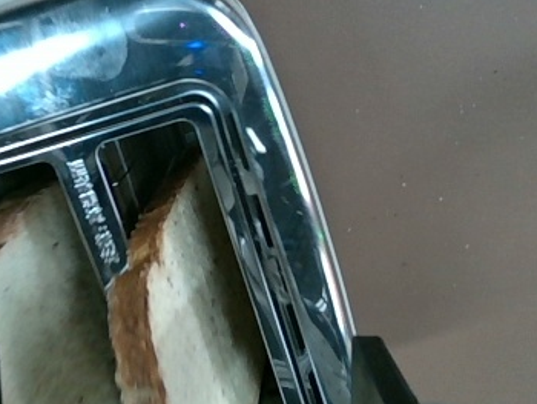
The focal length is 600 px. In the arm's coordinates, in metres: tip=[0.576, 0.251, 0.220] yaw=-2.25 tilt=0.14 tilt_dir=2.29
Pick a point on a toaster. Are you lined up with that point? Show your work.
Toaster: at (83, 82)
Going straight down, the gripper lands at: (192, 260)
Error right in the picture ~ -0.035 m
Error up in the picture ~ 0.068 m
Picture right, in the arm's axes = (cos(yaw), sin(yaw)) = (cos(-2.25), sin(-2.25)) = (-0.628, -0.778)
Picture up, in the arm's axes = (-sin(yaw), cos(yaw)) = (0.778, -0.628)
Move = error right * picture right + error up * picture up = -0.035 * (-0.628, -0.778) + 0.068 * (0.778, -0.628) = (0.075, -0.015) m
New position = tip + move = (0.576, 0.251) + (0.075, -0.015) = (0.651, 0.236) m
Distance to move = sqrt(0.075**2 + (-0.015)**2) = 0.076 m
Lined up (within 0.02 m)? 0.076 >= 0.02, so no
